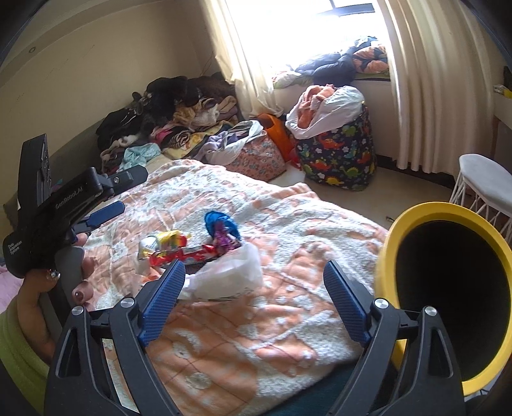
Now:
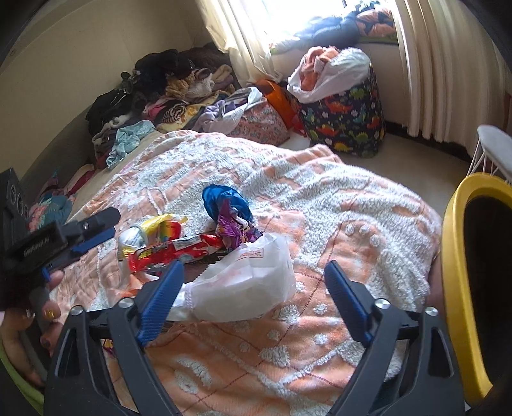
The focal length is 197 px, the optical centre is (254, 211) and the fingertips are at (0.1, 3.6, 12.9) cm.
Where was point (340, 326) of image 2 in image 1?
[295, 313]
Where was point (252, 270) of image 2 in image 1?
[234, 262]
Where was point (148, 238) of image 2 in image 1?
[161, 246]
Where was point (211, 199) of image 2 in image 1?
[210, 221]
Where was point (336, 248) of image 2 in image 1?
[297, 260]
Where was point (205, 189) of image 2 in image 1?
[207, 214]
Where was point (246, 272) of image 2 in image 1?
[230, 263]
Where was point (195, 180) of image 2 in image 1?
[198, 206]
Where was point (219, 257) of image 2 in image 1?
[214, 259]
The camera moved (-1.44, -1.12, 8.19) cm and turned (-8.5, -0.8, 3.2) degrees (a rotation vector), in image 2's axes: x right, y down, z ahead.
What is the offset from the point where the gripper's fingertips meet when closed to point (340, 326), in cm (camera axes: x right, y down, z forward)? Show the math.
Match in image 1: (295, 313)
Lens distortion: too large to triangulate
Depth ≈ 12.5 cm
Right of the camera ≈ 6.8 cm
Down from the camera ≈ 9.2 cm
Offset = (right, down, depth) - fingertips = (6.8, 9.2, 12.5) - (0.1, 3.6, 12.9) = (6.7, 5.6, -0.4) cm
Between the fingers? no
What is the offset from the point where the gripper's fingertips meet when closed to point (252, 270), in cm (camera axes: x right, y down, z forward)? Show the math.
Match in image 1: (234, 262)
Lens distortion: small
Corrected for the turn = (234, 262) rotated by (8.5, 0.8, -3.2) degrees = (239, 233)
Disparity in y = 233 - 270 = -37 px
Pixels from centre = 233 - 211 = 22 px
Depth = (focal length * move down - pixels from centre * move ahead) / disparity = (197 * (-1.12) - 22 * 8.19) / (-37) = (-220.64 - 180.18) / (-37) = -400.82 / (-37) = 10.8 cm
Right of the camera ≈ -0.1 cm
Down from the camera ≈ 3.4 cm
Offset = (right, down, depth) - fingertips = (-0.1, 3.4, 10.8) - (0.1, 3.6, 12.9) = (-0.2, -0.2, -2.1) cm
Between the fingers? yes
